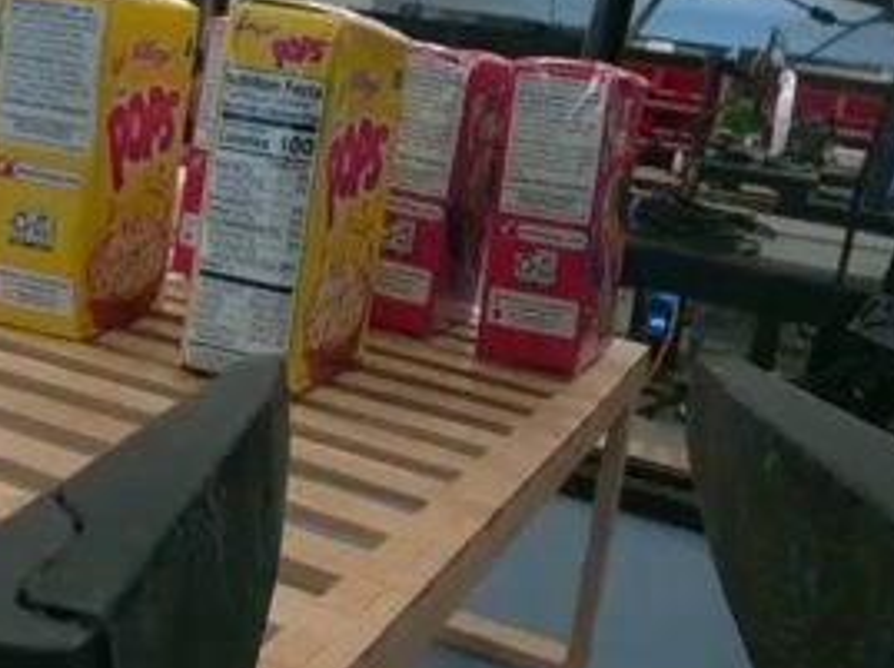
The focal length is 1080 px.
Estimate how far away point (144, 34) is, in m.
0.380
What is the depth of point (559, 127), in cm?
41.6
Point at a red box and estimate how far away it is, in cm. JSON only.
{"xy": [573, 101], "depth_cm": 41.4}
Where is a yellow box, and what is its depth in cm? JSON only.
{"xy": [94, 74], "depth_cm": 35.8}
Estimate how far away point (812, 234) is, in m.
1.314
